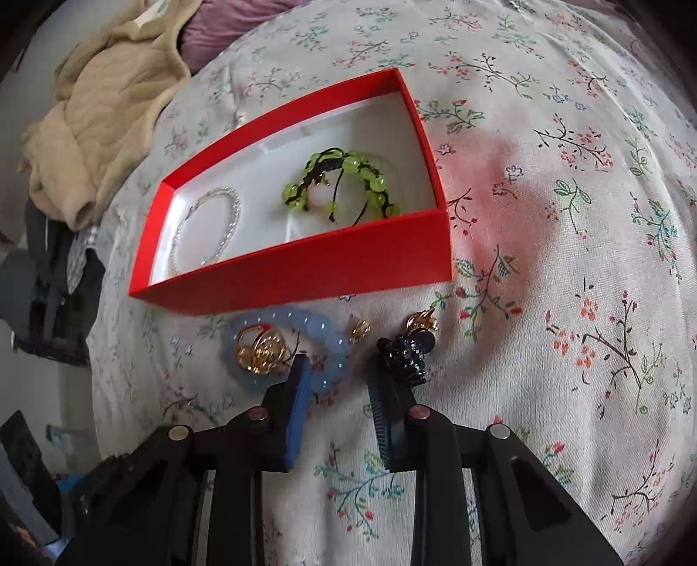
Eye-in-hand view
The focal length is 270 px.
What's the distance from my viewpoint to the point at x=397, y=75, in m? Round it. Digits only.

0.09

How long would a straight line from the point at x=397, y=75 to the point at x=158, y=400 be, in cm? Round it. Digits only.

27

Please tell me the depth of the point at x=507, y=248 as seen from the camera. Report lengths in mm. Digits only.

101

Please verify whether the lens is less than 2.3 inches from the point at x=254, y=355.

Nope.

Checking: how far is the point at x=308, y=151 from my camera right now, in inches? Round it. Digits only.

5

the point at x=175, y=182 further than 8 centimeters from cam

Yep.

